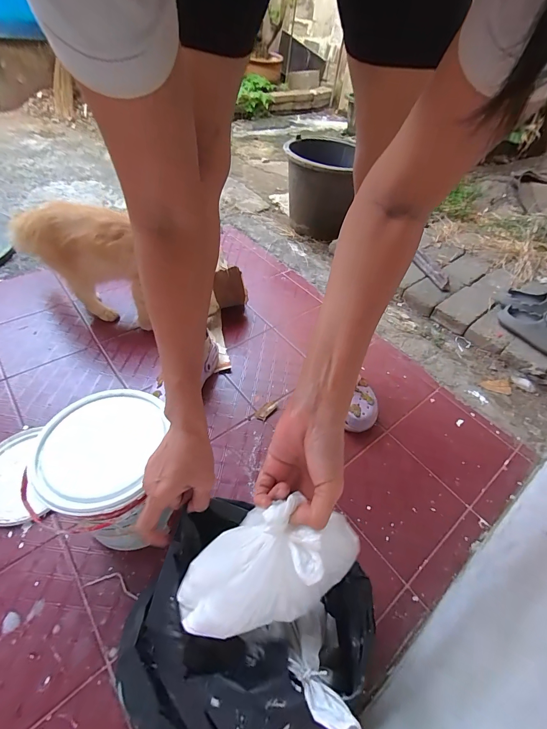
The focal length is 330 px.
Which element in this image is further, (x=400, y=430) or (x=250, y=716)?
(x=400, y=430)

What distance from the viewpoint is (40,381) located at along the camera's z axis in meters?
0.740

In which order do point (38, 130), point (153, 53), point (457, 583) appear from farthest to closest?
1. point (38, 130)
2. point (457, 583)
3. point (153, 53)

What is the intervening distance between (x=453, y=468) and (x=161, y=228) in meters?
0.690

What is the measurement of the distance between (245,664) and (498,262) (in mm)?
1394

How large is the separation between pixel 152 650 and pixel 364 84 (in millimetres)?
799

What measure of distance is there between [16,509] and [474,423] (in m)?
0.922

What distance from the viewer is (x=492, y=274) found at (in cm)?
115.1

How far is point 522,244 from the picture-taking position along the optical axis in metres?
1.244

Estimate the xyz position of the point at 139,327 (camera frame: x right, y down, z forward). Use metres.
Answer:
(-0.355, -0.099, 0.868)

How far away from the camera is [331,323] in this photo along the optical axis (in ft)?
1.011

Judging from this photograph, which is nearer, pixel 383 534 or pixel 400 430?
pixel 383 534

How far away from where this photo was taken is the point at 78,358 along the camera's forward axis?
792 millimetres

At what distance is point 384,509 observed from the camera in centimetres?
60.9

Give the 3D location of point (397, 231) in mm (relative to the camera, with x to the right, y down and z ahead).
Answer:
(114, -122, 300)

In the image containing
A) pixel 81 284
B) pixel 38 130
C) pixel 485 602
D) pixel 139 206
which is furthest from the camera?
pixel 38 130

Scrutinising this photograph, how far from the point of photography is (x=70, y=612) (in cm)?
47.3

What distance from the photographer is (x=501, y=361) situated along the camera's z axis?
906 millimetres

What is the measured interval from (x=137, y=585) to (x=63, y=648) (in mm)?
107

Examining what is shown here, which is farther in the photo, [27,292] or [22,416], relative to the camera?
[27,292]

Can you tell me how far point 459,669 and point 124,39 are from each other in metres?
0.586

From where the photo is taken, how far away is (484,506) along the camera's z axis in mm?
627

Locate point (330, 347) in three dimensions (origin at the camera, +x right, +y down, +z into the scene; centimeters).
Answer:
(5.3, -1.6, 30.2)
